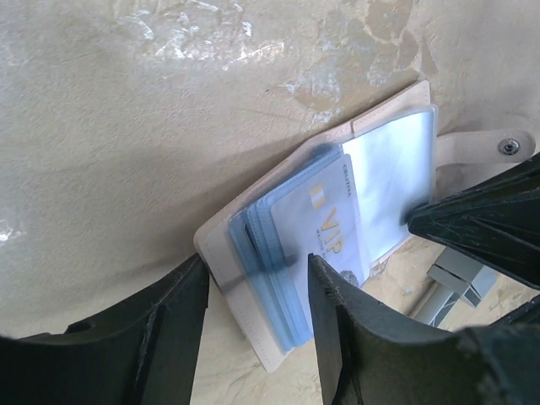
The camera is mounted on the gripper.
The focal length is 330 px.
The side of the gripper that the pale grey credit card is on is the right.
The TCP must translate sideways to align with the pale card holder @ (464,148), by 12.6 centimeters right.
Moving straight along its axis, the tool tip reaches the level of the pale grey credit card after 1.9 centimeters.
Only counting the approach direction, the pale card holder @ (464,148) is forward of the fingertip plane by 8.0 centimeters.
